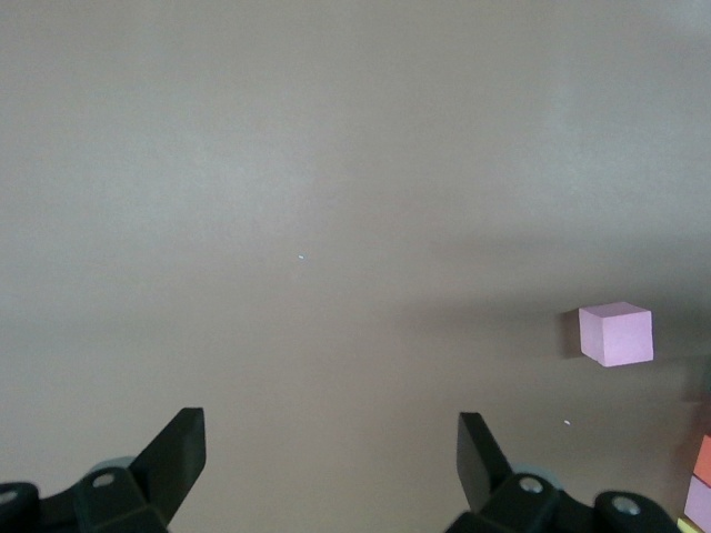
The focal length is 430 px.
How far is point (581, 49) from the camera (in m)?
0.533
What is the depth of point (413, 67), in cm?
53.8
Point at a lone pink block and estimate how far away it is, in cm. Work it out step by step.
Position in the image: (614, 333)
Edges: (614, 303), (618, 365)
Size in the image = sqrt((618 - 614)^2 + (365 - 303)^2) = 62 px
Actual size: about 8.1 cm
Depth = focal length * actual size / size in the image = 430 * 8.1 / 62 = 56.2 cm
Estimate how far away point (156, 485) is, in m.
0.116
